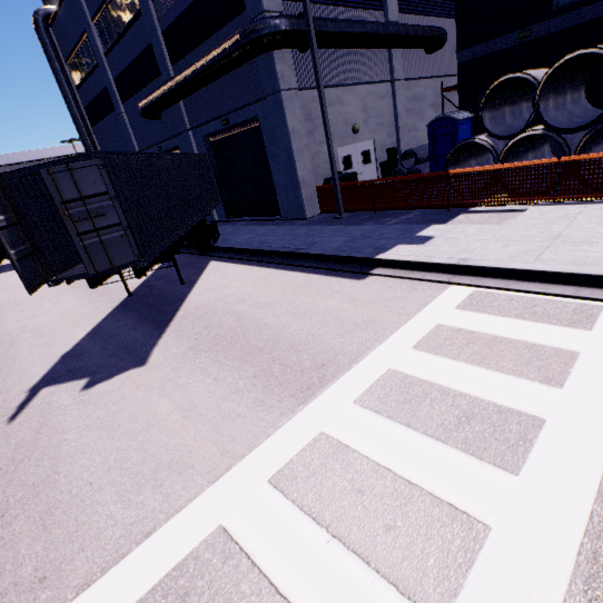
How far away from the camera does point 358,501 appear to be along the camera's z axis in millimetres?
3221

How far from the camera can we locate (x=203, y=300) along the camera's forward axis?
9.23 m

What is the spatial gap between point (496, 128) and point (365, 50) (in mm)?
7940

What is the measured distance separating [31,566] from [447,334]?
18.2ft

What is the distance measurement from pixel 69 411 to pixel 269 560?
445 centimetres

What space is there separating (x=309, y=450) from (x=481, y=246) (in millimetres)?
6177

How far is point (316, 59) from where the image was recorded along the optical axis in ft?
41.6

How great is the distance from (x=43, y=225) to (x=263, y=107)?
10550 mm

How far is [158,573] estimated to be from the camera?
9.89ft

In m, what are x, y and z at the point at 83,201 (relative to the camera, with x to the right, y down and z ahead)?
(-4.29, -1.96, 7.11)

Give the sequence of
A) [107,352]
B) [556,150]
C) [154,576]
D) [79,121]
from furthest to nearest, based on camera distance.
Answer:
[79,121], [556,150], [107,352], [154,576]

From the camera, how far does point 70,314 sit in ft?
35.0

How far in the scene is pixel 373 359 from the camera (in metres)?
5.21

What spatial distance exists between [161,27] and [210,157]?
248 inches

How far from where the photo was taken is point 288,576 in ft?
9.08

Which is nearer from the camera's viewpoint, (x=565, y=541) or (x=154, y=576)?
(x=565, y=541)

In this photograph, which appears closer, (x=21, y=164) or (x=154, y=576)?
(x=154, y=576)

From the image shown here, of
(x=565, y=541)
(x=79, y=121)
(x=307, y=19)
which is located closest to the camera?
(x=565, y=541)

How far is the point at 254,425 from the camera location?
4.46m

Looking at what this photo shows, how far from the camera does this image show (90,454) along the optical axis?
4623 millimetres

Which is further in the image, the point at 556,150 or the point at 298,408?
the point at 556,150

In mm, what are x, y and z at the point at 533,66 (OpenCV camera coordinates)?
(10227, -10350, 15717)

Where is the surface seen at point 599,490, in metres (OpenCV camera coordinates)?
(2.43, 1.54, 2.86)
